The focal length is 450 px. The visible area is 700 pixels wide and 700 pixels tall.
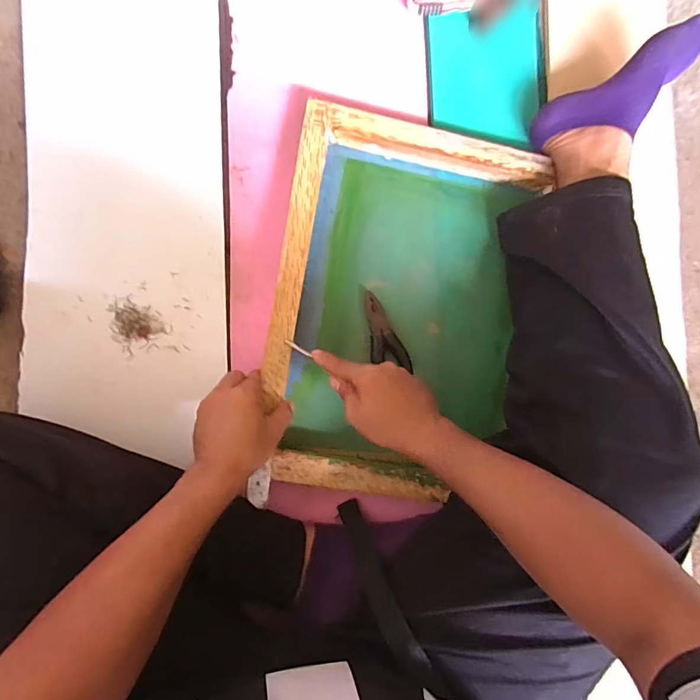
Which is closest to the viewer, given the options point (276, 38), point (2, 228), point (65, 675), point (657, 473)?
point (65, 675)

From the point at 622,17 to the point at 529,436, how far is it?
0.631 meters

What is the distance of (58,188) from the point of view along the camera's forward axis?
0.549 meters

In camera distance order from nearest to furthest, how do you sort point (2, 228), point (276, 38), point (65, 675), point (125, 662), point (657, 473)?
point (65, 675) < point (125, 662) < point (657, 473) < point (2, 228) < point (276, 38)

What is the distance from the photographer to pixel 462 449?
0.422 m

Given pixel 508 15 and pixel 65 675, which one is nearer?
pixel 65 675

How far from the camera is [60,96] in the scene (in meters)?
0.554

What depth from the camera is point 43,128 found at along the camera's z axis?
1.793 feet

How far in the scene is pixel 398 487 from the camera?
21.62 inches

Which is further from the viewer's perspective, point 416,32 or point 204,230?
point 416,32

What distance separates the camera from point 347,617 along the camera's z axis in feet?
1.486

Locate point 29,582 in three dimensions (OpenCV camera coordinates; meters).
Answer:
(-0.273, 0.198, 0.378)

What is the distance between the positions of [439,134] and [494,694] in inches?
24.14

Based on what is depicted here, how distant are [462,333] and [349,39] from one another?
42.7cm

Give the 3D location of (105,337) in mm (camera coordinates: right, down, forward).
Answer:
(-295, -14, 545)

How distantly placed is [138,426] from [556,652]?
49.2 cm

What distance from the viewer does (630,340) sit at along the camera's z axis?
0.470m

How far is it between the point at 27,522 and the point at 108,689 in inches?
6.24

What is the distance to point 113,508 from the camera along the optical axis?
44.2 cm

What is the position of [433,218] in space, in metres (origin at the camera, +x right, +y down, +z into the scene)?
(0.112, -0.175, 0.611)

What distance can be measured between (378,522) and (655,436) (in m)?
0.309

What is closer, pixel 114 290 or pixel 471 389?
pixel 114 290

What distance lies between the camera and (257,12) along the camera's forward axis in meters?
0.596
